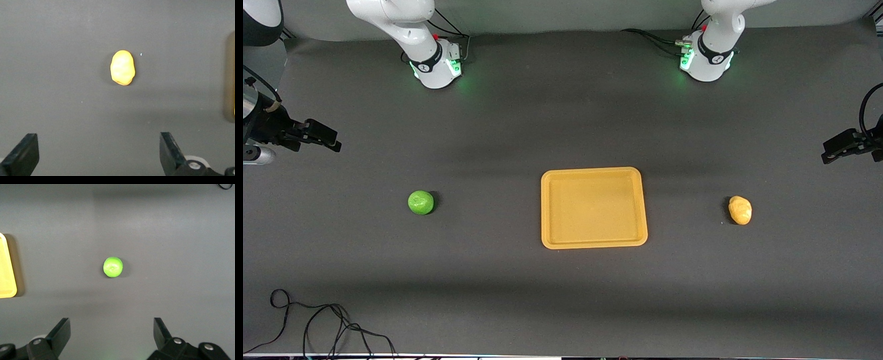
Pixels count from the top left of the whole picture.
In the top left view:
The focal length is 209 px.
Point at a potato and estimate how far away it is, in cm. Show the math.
Location: (122, 67)
Opposite edges: (122, 50), (122, 85)
Size in the image = 85 - 50 = 35 px
Physical size ≈ 9.4 cm
Depth = focal length * physical size / size in the image = 209 * 9.4 / 35 = 56.1 cm
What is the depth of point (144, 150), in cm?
62.1
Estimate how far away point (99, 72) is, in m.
0.60
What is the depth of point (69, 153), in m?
0.63
